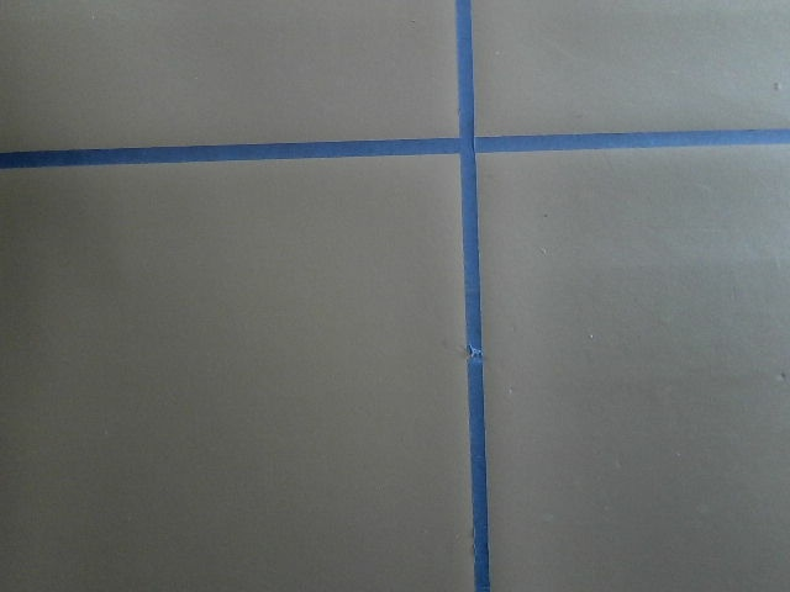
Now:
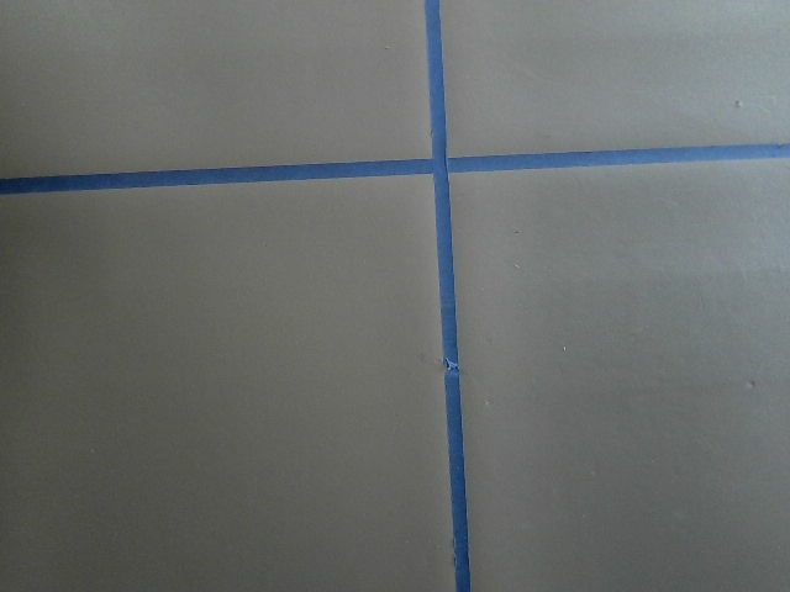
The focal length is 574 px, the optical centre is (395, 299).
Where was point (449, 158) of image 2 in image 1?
[477, 137]
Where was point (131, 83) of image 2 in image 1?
[147, 53]
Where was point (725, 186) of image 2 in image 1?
[761, 172]
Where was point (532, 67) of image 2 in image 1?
[565, 43]
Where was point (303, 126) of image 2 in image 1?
[325, 101]
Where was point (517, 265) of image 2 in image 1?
[545, 250]
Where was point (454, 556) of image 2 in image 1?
[474, 547]
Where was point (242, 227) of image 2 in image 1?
[261, 206]
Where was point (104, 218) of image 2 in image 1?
[118, 195]
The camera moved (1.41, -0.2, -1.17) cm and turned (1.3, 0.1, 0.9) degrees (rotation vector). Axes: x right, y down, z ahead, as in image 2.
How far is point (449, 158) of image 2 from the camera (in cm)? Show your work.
Same point in image 1: (477, 137)
Lens distortion: small
With the camera's turn undone = (477, 137) rotated by (-1.3, -0.1, -0.9) degrees = (473, 150)
Disparity in x = 473 - 449 = 24 px
Pixels from centre = 473 - 395 = 78 px
Depth = (focal length * move right - pixels from centre * move ahead) / disparity = (574 * 1.41 - 78 * (-1.17)) / 24 = (809.34 - (-91.26)) / 24 = 900.6 / 24 = 37.5 cm
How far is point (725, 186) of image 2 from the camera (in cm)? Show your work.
Same point in image 1: (761, 172)
Lens distortion: small
With the camera's turn undone = (761, 172) rotated by (-1.3, -0.1, -0.9) degrees = (756, 180)
Disparity in x = 756 - 725 = 31 px
Pixels from centre = 756 - 395 = 361 px
Depth = (focal length * move right - pixels from centre * move ahead) / disparity = (574 * 1.41 - 361 * (-1.17)) / 31 = (809.34 - (-422.37)) / 31 = 1231.71 / 31 = 39.7 cm
